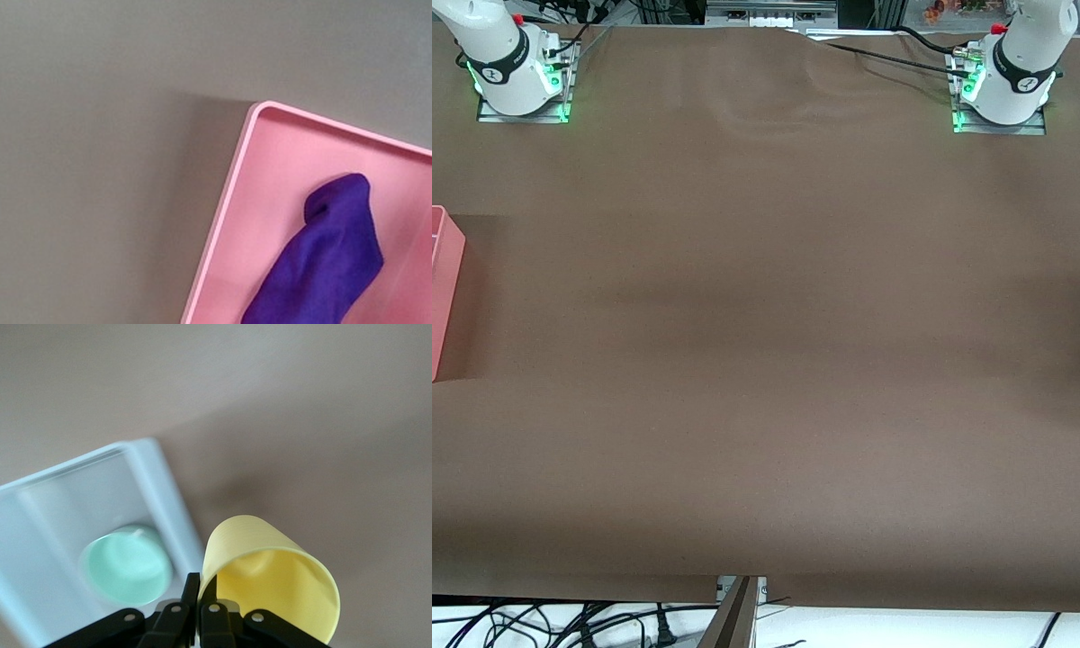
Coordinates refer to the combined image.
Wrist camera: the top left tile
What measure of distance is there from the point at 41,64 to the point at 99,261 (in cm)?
21.5

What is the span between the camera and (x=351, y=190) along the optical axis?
54.4 cm

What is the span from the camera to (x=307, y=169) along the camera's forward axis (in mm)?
561

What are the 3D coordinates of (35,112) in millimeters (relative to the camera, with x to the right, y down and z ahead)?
(-182, -50, 532)

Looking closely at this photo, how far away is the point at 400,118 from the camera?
554mm

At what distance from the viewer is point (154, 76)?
53.2 cm

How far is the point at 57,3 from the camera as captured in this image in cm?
51.3

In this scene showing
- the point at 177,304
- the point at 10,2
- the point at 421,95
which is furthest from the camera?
the point at 177,304

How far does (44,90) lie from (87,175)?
96 mm

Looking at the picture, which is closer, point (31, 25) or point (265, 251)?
point (31, 25)

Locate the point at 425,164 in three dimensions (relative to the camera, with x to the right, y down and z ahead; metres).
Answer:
(0.221, 0.004, 0.565)

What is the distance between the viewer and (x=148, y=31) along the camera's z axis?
523 mm

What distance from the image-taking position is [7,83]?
1.721ft

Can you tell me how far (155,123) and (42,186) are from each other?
0.14 meters

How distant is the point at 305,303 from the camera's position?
1.822 ft

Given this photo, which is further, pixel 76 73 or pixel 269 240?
pixel 269 240

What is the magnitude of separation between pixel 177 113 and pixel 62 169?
13.3 centimetres
